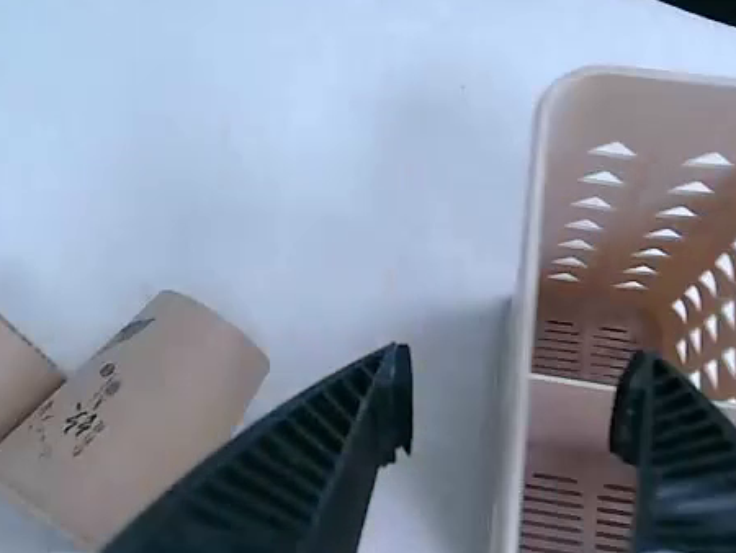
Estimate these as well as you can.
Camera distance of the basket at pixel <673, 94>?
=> About 18 cm.
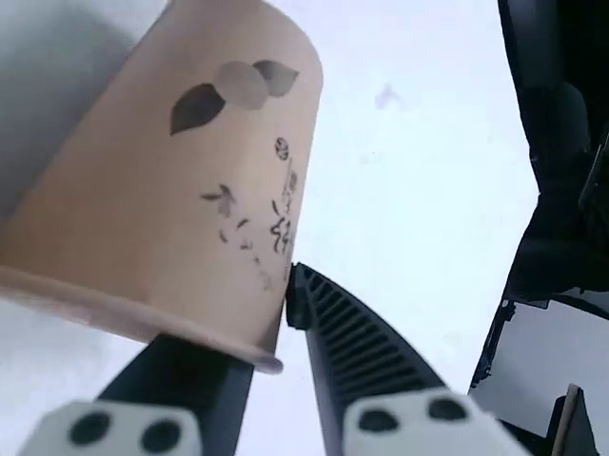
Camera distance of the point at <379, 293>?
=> About 27 cm.
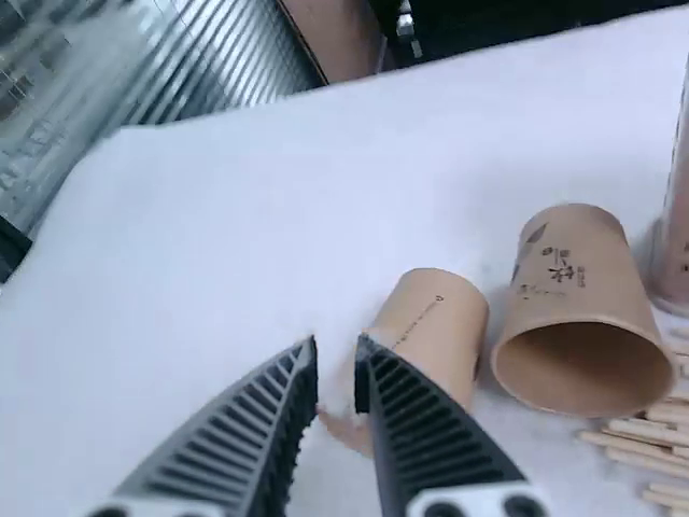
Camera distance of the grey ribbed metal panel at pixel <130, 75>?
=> About 74 cm.
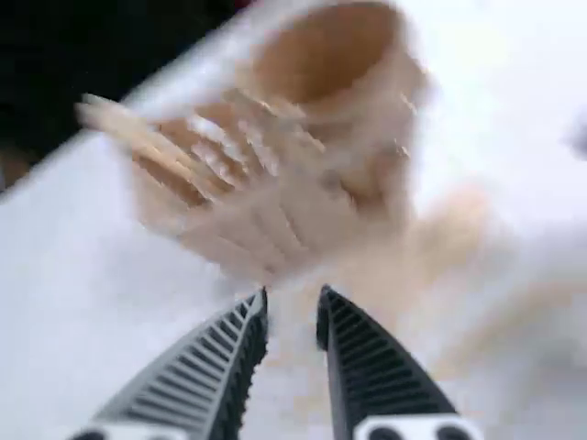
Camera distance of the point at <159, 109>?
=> About 45 cm.
